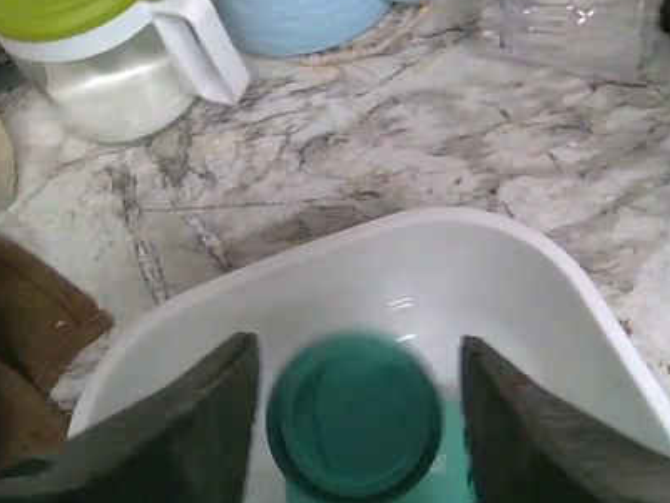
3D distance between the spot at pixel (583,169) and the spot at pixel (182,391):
23.7 centimetres
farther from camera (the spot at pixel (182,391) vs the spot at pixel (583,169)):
the spot at pixel (583,169)
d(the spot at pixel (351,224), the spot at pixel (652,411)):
15.8 centimetres
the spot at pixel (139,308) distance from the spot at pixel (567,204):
19.2 centimetres
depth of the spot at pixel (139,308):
29.0 centimetres
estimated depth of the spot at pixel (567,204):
28.2 centimetres
